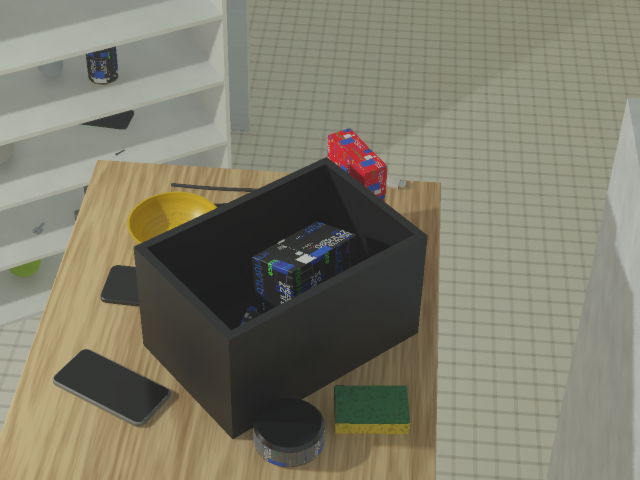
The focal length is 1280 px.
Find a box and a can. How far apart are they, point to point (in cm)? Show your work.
Box: at (301, 263), depth ~ 154.6 cm
Can: at (289, 432), depth ~ 151.0 cm
Offset in the image plane ~ 19.9 cm
Depth offset = 154.6 - 151.0 = 3.6 cm
Straight-line distance = sqrt(offset in the image plane**2 + depth offset**2) = sqrt(19.9**2 + 3.6**2) = 20.2 cm
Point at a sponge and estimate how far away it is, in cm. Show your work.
Location: (371, 409)
Opposite edges: (334, 409), (408, 409)
Span in pixels = 408 - 334 = 74 px
Real span ~ 9.0 cm
Distance = focal length * real span / span in pixels = 1280 * 9.0 / 74 = 155.7 cm
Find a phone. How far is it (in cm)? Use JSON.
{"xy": [112, 387], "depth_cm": 159.4}
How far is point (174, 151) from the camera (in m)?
2.880
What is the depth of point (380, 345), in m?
1.646
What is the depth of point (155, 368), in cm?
163.1
